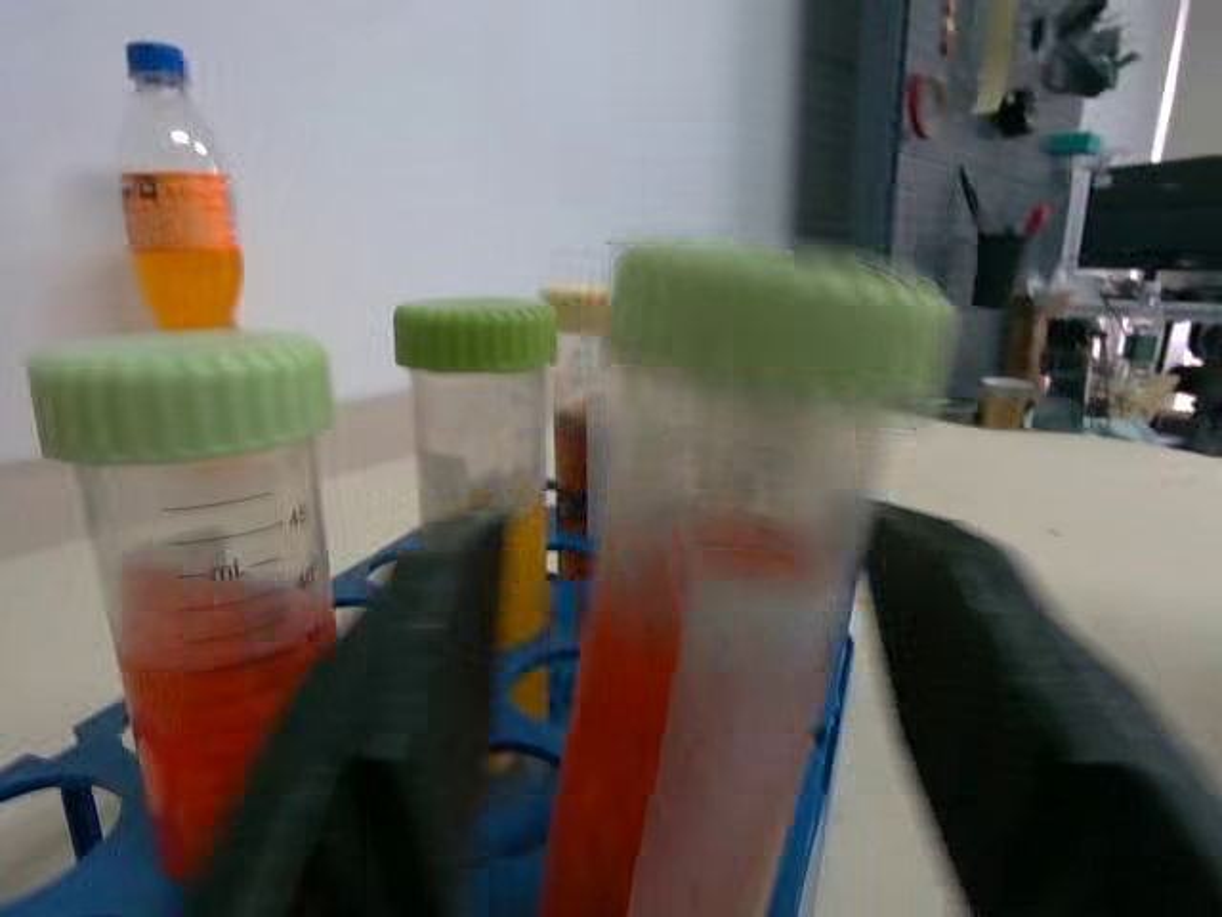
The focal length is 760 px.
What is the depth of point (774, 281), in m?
0.071
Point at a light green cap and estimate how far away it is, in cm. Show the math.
Pixel: (443, 335)
Endpoints: (396, 335), (554, 335)
Apparent span = 554 - 396 = 158 px
True span ≈ 3.2 cm
Distance = focal length · true span / apparent span = 760 · 3.2 / 158 = 15.4 cm
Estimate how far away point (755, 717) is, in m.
0.087
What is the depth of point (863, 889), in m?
0.157
